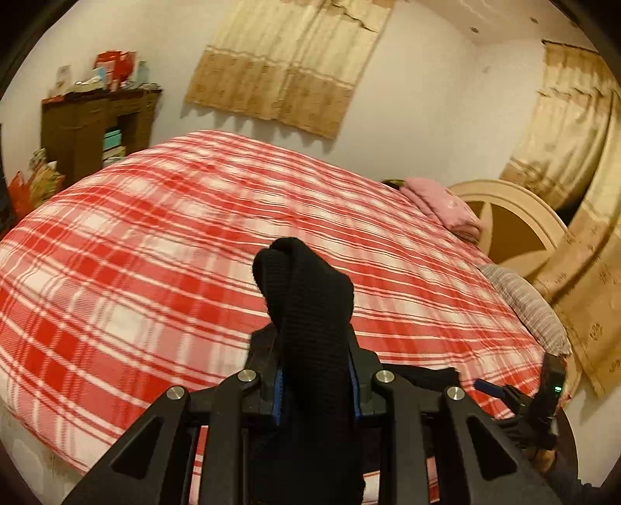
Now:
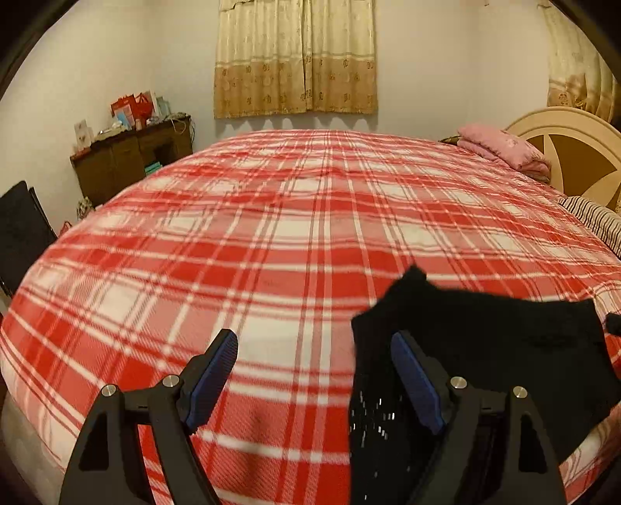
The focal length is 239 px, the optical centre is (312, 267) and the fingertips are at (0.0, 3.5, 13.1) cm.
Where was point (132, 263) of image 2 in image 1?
[130, 285]
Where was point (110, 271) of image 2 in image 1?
[110, 290]
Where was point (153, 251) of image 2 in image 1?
[145, 275]
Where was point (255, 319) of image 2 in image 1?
[242, 353]
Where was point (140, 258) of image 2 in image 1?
[135, 281]
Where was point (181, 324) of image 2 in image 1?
[189, 351]
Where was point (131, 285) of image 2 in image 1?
[135, 309]
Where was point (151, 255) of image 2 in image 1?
[144, 278]
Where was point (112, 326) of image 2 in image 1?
[125, 346]
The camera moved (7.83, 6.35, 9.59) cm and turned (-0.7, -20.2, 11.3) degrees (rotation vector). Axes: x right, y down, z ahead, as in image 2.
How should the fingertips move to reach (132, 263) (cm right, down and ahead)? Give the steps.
In image 1: (130, 285)
Lens distortion: significant, but it mostly cancels in the depth
Without the rotation = (130, 285) rotated by (0.7, 20.2, -11.3) degrees = (243, 301)
Parallax in x = 243 - 132 = 111 px
Pixels from centre = 243 - 312 = -69 px
Depth = (focal length × move right - pixels from centre × move ahead) / parallax = (239 × 7.83 - (-69) × 9.59) / 111 = (1871.37 - (-661.71)) / 111 = 2533.08 / 111 = 22.8 cm
Right of the camera ≈ -21.8 cm
Down from the camera ≈ -0.5 cm
Offset = (right, down, depth) - fingertips = (-21.8, -0.5, 22.8) - (0.0, 3.5, 13.1) = (-21.8, -4.0, 9.7) cm
Would the fingertips close on that exact spot? no
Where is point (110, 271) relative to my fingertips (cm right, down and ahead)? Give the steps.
In image 1: (110, 290)
Lens distortion: significant, but it mostly cancels in the depth
Without the rotation = (110, 290) rotated by (0.7, 20.2, -11.3) degrees = (231, 308)
Parallax in x = 231 - 110 = 121 px
Pixels from centre = 231 - 312 = -81 px
Depth = (focal length × move right - pixels from centre × move ahead) / parallax = (239 × 7.83 - (-81) × 9.59) / 121 = (1871.37 - (-776.79)) / 121 = 2648.16 / 121 = 21.9 cm
Right of the camera ≈ -25.5 cm
Down from the camera ≈ 0.5 cm
Offset = (right, down, depth) - fingertips = (-25.5, 0.5, 21.9) - (0.0, 3.5, 13.1) = (-25.5, -3.0, 8.8) cm
Would the fingertips close on that exact spot? no
